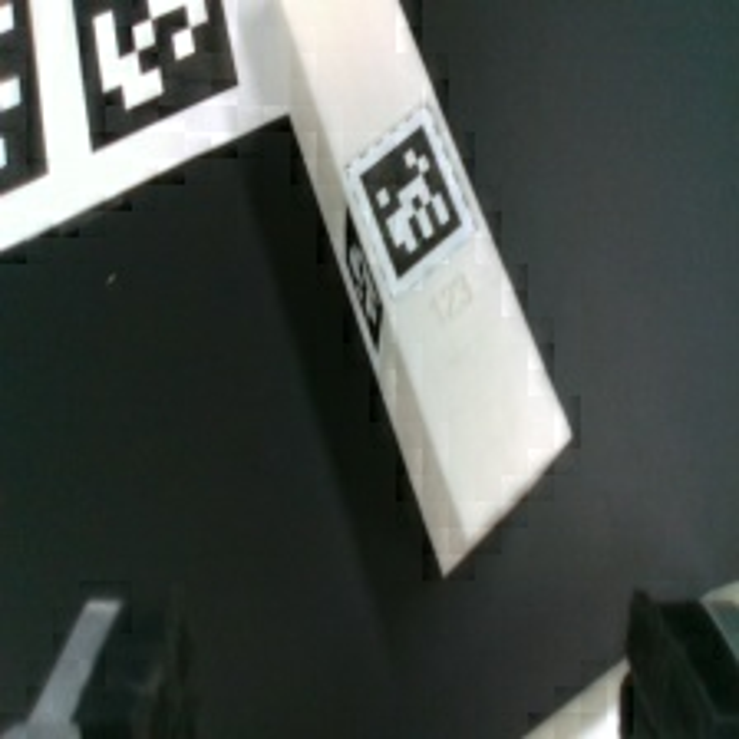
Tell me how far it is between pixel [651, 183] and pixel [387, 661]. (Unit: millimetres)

Measured in 3D, the distance from pixel [651, 183] to pixel [387, 661] is 126 millimetres.

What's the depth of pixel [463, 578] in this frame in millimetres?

The range from the camera to pixel [463, 578] is 146 millimetres.

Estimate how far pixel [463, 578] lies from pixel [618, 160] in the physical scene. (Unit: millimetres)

Going straight from pixel [618, 160] to pixel [463, 578] covers 99 millimetres.

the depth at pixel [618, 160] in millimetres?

Pixel [618, 160] has a depth from the camera of 179 millimetres.

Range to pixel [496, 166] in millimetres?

Pixel [496, 166] is at a depth of 175 millimetres.

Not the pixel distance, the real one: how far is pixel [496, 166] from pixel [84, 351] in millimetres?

From pixel [496, 166] to pixel [84, 351] it is 133 millimetres.

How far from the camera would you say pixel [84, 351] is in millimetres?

The camera sees pixel [84, 351] at a depth of 153 millimetres.

